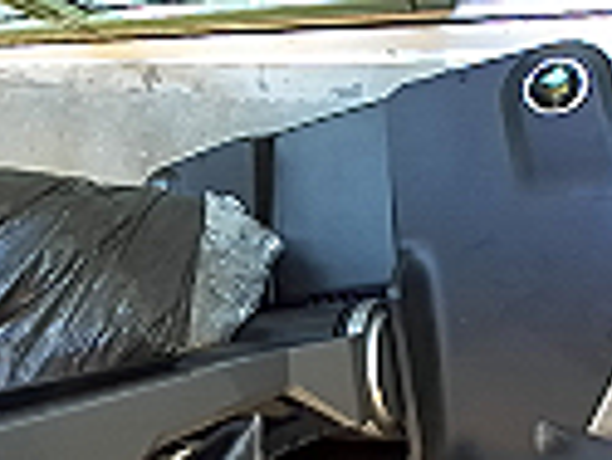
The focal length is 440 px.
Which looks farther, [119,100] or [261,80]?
[119,100]

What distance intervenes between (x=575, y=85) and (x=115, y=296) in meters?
0.43

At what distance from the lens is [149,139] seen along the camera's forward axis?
1078 millimetres

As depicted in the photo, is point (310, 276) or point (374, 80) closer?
point (310, 276)

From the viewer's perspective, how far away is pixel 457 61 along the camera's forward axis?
27.61 inches

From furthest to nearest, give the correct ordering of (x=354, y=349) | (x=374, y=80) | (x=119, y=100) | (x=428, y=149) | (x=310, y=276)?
1. (x=119, y=100)
2. (x=374, y=80)
3. (x=310, y=276)
4. (x=428, y=149)
5. (x=354, y=349)

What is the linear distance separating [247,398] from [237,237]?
0.765 ft

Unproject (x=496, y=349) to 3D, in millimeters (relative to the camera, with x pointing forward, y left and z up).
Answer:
(384, -171, -108)

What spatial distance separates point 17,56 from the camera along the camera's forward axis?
1.41m

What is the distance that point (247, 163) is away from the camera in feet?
2.04

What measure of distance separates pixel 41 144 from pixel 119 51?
1.273ft

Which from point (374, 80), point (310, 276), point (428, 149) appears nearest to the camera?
point (428, 149)

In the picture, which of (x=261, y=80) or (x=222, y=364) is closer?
(x=222, y=364)

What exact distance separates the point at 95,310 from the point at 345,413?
0.20 meters

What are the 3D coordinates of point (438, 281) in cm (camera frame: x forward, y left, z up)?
(41.3, -12.6, -4.9)

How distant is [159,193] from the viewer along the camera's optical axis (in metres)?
0.42

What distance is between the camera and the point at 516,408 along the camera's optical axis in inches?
15.04

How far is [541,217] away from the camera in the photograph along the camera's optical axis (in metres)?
0.39

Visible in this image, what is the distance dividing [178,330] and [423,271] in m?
0.23

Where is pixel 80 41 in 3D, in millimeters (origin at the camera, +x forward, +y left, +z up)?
(1242, 603, 509)

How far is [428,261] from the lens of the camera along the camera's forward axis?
0.42 meters

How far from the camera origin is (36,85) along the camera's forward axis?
134.6cm

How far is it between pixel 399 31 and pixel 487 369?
1.941ft
